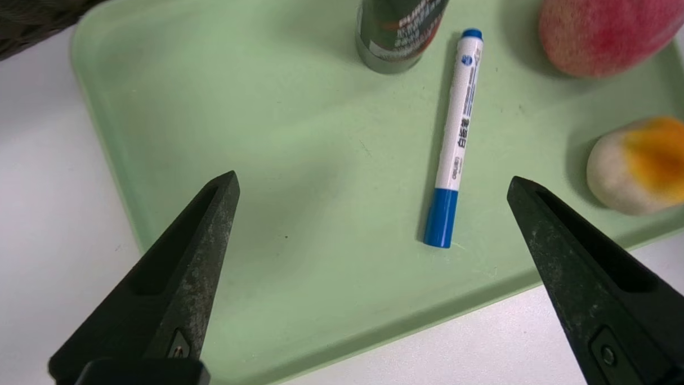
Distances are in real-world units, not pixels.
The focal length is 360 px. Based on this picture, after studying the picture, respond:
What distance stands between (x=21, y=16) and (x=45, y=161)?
9.0 cm

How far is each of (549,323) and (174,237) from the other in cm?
25.8

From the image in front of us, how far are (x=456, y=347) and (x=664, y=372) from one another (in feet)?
0.663

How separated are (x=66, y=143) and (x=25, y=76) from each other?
0.175 ft

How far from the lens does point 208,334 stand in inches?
9.60

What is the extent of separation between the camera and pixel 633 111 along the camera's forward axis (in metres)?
0.251

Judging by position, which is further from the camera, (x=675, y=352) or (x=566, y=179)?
(x=566, y=179)

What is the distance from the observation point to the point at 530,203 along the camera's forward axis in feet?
0.349

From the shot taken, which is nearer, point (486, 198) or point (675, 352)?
point (675, 352)

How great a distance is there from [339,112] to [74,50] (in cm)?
18.0

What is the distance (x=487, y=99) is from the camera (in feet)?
0.819

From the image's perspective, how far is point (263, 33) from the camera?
0.247 meters

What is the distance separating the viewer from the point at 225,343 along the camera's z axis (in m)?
0.243

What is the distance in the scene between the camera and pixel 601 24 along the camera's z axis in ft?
0.638

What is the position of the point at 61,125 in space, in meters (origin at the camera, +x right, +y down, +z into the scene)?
(-0.191, -0.045, 0.247)

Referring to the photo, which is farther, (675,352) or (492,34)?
(492,34)

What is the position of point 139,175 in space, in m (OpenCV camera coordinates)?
(-0.136, -0.011, 0.245)

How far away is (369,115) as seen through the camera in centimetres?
24.8

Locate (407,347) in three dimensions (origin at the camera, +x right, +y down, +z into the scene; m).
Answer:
(0.046, 0.106, 0.247)

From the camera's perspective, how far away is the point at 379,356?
0.247 metres

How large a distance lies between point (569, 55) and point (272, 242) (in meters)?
0.220
